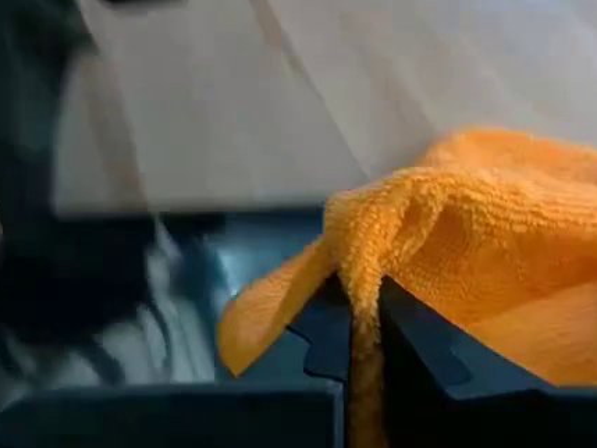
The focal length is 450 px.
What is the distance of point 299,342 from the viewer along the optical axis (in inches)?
2.76

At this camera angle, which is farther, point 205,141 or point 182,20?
point 182,20

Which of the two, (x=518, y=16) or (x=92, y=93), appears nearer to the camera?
(x=92, y=93)

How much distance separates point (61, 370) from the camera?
0.144 meters

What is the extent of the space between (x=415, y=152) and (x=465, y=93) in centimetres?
5.2

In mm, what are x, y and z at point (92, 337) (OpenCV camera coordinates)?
(-67, 37, 150)

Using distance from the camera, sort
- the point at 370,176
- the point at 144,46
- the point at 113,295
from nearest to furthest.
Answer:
the point at 113,295
the point at 370,176
the point at 144,46

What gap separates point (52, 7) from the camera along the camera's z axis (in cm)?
12.6

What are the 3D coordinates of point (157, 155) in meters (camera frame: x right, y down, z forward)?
(-0.060, -0.029, 0.196)

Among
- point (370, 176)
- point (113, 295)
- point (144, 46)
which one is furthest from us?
point (144, 46)

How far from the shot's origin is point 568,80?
0.234 m

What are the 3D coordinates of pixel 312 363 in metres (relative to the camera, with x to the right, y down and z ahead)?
(0.002, 0.020, 0.064)

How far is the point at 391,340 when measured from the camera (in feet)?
0.254

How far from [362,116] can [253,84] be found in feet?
0.183

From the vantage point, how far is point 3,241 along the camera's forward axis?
17.0 centimetres

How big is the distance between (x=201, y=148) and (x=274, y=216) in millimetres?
49

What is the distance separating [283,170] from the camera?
0.633 feet

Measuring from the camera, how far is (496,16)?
0.864ft

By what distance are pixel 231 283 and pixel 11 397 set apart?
0.240ft

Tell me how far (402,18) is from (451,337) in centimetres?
23.4

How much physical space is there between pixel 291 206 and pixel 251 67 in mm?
88

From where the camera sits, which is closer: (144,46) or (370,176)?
(370,176)

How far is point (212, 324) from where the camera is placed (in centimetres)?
15.3
